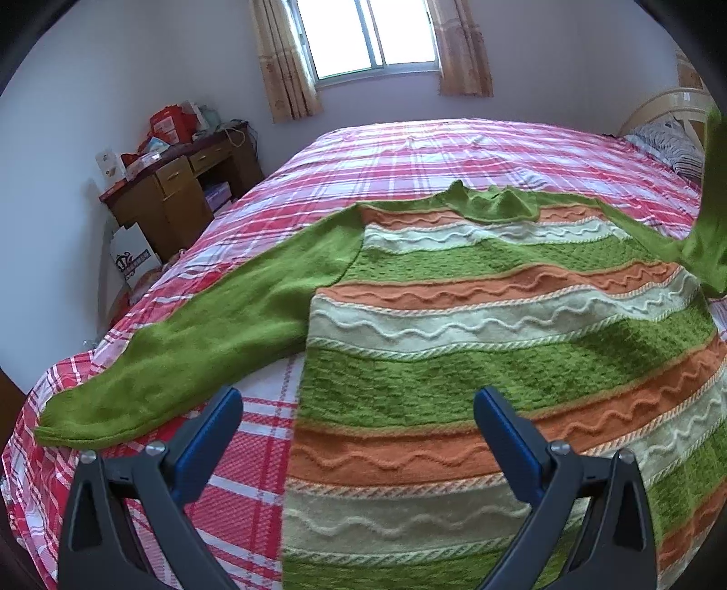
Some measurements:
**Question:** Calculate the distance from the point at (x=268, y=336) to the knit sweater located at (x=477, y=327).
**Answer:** about 141 mm

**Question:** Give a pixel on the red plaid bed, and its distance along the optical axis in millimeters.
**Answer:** (x=409, y=150), 566 mm

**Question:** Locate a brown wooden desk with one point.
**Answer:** (x=182, y=200)

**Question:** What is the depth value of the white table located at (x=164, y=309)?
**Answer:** white table not found

